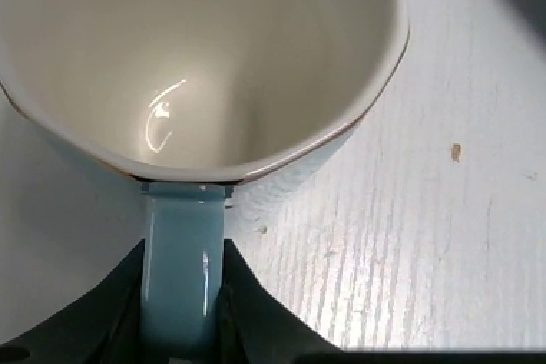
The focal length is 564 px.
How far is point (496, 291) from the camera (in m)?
0.201
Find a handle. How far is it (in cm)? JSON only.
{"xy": [181, 268], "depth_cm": 10.6}
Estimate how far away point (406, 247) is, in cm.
20.5
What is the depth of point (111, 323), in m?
0.089
